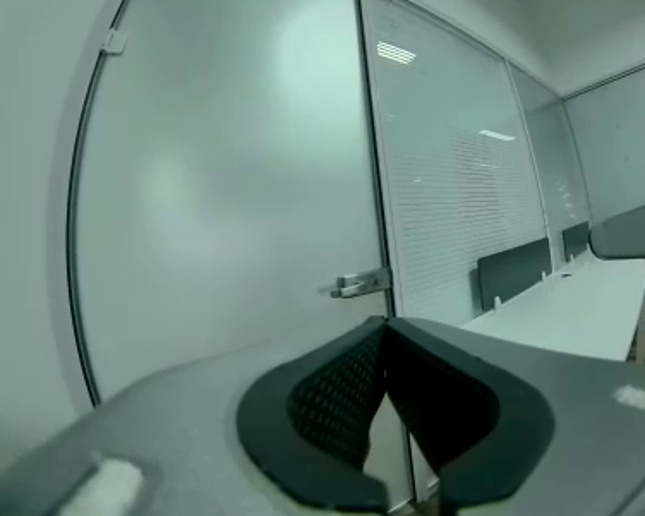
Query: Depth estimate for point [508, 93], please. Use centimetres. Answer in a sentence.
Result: Looking through the camera, point [508, 93] is about 117.7 cm away.
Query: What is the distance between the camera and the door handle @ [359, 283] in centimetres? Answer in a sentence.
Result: The door handle @ [359, 283] lies at roughly 78.4 cm from the camera.
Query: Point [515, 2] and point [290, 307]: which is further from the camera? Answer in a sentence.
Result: Looking at point [515, 2] and point [290, 307], the one further back is point [515, 2].
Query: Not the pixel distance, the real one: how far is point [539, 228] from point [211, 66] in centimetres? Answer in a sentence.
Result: The Euclidean distance from point [539, 228] to point [211, 66] measures 180.5 cm.
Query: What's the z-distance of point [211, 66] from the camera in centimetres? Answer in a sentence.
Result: Relative to the camera, point [211, 66] sits at a depth of 60.8 cm.
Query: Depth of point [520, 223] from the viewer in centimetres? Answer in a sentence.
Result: The estimated depth of point [520, 223] from the camera is 114.7 cm.
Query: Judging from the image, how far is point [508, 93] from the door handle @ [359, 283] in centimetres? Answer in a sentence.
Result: Measured in 3D, the distance from point [508, 93] to the door handle @ [359, 283] is 162.0 cm.
